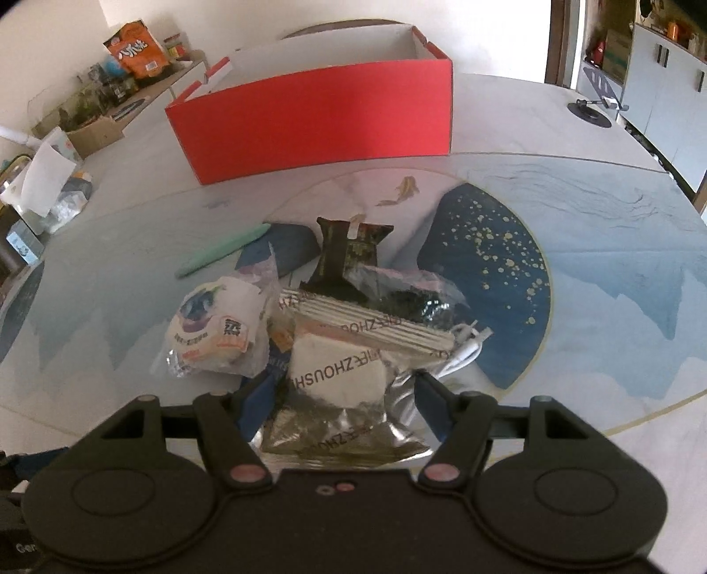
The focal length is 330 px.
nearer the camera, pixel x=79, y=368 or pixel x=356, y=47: pixel x=79, y=368
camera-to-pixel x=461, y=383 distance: 181 mm
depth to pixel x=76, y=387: 213 mm
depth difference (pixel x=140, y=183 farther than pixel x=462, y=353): 230 mm
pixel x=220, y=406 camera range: 85 mm
